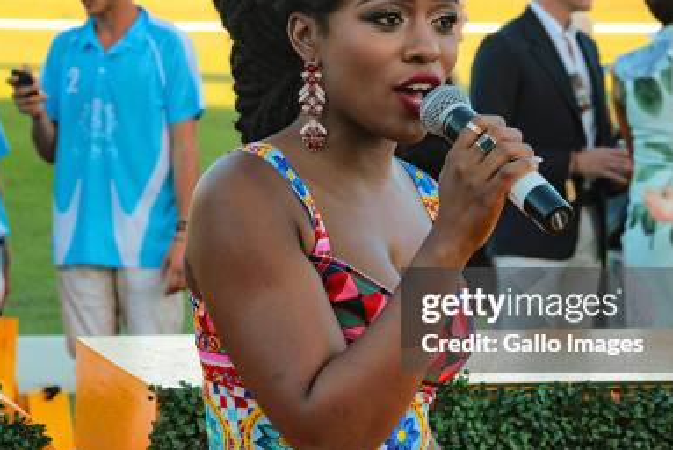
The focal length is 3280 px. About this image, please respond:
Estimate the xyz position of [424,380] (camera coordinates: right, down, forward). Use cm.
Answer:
(12, 21, 446)

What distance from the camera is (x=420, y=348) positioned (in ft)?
13.1

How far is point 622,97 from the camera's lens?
1292cm

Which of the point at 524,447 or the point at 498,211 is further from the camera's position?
the point at 524,447

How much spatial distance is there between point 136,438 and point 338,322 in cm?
508

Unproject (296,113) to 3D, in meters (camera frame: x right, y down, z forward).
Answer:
(-0.06, -0.17, 4.89)

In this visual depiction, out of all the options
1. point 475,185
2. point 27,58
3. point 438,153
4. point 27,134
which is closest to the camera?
point 475,185

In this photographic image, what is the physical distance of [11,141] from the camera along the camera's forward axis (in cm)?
4408

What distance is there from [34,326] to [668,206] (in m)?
11.3

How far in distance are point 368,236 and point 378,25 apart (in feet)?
1.13

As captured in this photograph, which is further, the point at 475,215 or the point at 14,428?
the point at 14,428

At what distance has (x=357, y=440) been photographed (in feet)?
13.2

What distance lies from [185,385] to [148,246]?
4542 millimetres

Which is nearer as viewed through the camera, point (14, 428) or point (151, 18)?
point (14, 428)

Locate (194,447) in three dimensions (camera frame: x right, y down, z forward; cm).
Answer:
(-38, 60, 886)

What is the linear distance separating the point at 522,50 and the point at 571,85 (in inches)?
11.6

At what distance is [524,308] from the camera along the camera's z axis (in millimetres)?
10977

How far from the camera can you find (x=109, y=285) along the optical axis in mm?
13737

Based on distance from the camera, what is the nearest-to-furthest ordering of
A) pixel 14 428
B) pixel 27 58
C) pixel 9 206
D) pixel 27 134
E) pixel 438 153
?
pixel 14 428, pixel 438 153, pixel 9 206, pixel 27 134, pixel 27 58

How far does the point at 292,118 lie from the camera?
4.90 meters

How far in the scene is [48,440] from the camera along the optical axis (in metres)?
8.99

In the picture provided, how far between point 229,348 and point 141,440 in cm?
503

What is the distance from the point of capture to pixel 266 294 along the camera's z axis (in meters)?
4.16
